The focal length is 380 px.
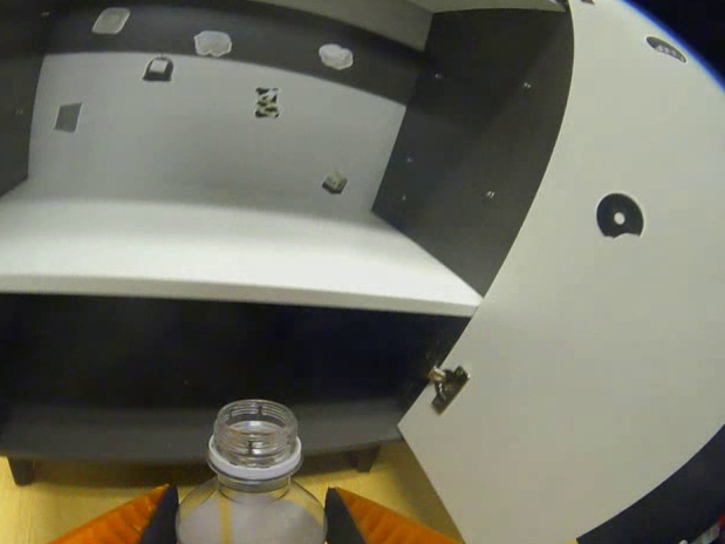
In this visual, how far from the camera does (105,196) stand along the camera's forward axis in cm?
32.8

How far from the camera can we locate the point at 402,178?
0.51 metres

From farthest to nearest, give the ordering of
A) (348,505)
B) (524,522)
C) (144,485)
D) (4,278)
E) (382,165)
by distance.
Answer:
(382,165), (144,485), (524,522), (4,278), (348,505)

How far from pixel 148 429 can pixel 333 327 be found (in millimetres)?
301

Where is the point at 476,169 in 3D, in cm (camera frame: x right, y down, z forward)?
(12.9, -12.9, 38.7)

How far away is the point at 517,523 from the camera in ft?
0.72

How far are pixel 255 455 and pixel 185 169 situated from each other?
1.456 ft

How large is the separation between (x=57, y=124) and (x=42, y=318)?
0.28 m

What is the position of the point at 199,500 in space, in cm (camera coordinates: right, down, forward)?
(-5.2, 8.9, 9.7)

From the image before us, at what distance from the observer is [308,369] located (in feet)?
1.39

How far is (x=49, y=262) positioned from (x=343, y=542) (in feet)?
0.78

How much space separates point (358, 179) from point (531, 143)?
0.28 metres

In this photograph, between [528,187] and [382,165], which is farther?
[382,165]

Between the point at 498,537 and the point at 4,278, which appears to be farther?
the point at 498,537

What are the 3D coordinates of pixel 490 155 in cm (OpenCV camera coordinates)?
(14.3, -14.3, 37.1)

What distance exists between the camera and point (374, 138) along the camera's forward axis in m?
0.52

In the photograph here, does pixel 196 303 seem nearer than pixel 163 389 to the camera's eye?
No

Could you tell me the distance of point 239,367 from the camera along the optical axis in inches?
15.20

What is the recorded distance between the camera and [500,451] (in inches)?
10.49

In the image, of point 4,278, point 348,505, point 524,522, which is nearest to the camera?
point 348,505

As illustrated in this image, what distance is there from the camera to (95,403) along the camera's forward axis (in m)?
0.26

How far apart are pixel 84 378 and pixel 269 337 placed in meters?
0.23

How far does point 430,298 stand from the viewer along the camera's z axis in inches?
11.88
